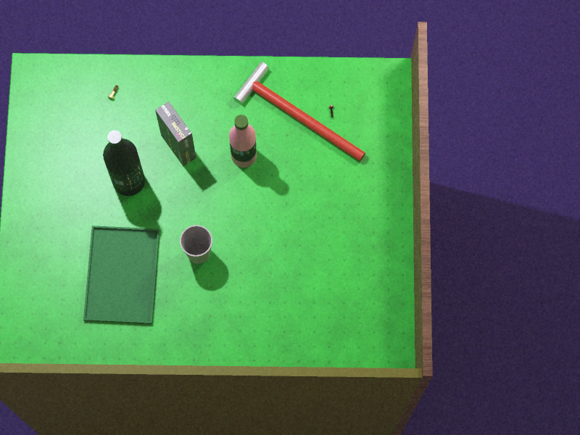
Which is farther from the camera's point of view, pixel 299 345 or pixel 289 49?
pixel 289 49

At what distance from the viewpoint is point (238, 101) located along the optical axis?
3.45 metres

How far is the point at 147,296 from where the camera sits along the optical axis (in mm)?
3330

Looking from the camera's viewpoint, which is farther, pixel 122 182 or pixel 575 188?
pixel 575 188

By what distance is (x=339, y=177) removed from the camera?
134.49 inches

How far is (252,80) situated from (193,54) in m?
1.06

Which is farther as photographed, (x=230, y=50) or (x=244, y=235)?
(x=230, y=50)

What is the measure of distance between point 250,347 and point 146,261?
1.022 feet

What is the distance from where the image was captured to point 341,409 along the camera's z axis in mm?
3542

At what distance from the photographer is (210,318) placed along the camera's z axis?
10.890ft

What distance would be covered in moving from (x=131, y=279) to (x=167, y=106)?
1.328 ft

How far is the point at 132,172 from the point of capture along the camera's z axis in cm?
326.3

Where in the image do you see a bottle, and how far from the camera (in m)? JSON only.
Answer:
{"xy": [123, 164], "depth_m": 3.210}

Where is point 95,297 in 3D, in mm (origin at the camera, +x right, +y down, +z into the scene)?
(-442, 182, 3329)

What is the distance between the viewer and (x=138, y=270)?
3.35 m

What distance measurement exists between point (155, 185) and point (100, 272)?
9.57 inches

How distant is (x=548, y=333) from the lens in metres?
4.24

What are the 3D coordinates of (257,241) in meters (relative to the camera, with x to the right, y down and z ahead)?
(-0.074, 0.056, 3.371)

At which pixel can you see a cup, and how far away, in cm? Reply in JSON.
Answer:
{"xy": [196, 243], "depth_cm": 336.4}
